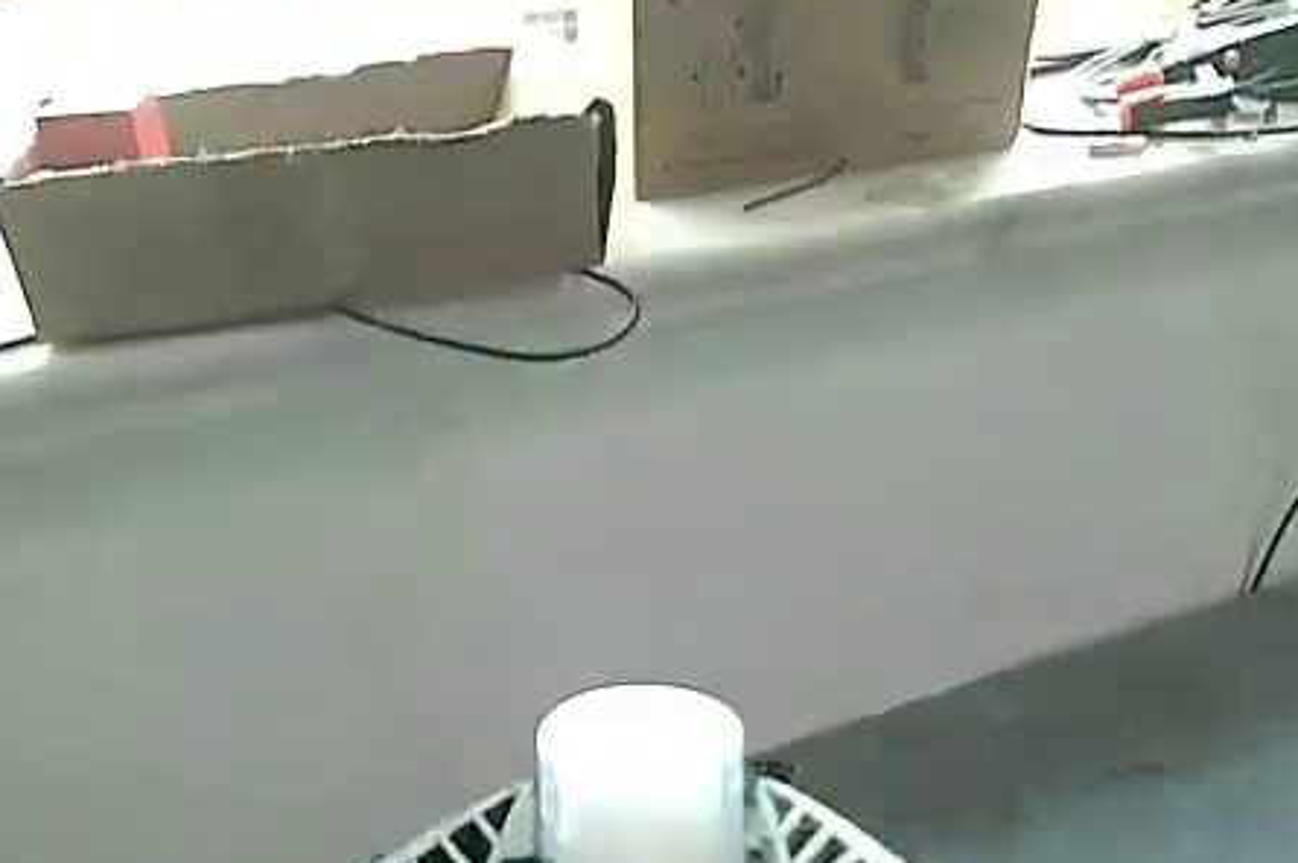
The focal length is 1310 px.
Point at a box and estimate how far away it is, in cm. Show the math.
Position in the image: (374, 185)
Endpoints: (8, 240), (613, 150)
Size in pixels = √((613 - 8)² + (240 - 150)²) = 612 px
True size ≈ 18.5 cm
Depth = focal length × true size / size in pixels = 1310 × 18.5 / 612 = 39.6 cm
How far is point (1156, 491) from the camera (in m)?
0.70
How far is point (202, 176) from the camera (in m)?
0.39
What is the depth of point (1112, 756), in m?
0.64
